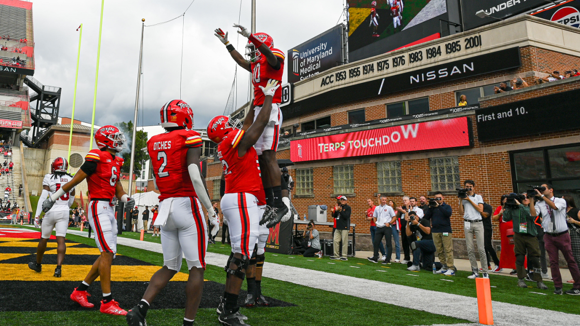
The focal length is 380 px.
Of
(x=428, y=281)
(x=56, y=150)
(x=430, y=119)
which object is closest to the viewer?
(x=428, y=281)

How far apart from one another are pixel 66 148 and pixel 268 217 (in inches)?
2399

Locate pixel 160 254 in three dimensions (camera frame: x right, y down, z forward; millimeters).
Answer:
(-3886, 2750, 11406)

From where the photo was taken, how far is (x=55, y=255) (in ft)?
31.6

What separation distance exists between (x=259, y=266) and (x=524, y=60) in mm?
17674

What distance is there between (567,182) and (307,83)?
16234 mm

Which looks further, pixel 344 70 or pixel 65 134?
pixel 65 134

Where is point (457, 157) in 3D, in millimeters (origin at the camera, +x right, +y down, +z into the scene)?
(7605, -241, 17297)

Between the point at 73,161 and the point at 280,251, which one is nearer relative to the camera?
the point at 280,251

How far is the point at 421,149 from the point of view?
1806 centimetres

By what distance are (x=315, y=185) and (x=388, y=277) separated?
13669 millimetres

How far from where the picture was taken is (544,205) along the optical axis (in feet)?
28.8

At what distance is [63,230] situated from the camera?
6.82 metres

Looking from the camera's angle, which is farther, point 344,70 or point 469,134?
point 344,70

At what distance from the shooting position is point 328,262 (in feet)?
40.8

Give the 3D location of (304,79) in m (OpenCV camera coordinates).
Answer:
(1.01, -5.74, 26.16)

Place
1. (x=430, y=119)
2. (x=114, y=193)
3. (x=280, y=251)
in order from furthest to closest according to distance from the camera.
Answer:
1. (x=430, y=119)
2. (x=280, y=251)
3. (x=114, y=193)

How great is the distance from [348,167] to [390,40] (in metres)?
9.14

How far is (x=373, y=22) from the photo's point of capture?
2569 cm

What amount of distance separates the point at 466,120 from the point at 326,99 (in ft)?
32.0

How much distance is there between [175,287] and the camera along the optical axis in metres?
6.30

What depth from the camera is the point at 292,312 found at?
500 cm

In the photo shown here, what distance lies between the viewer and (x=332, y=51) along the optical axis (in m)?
28.4
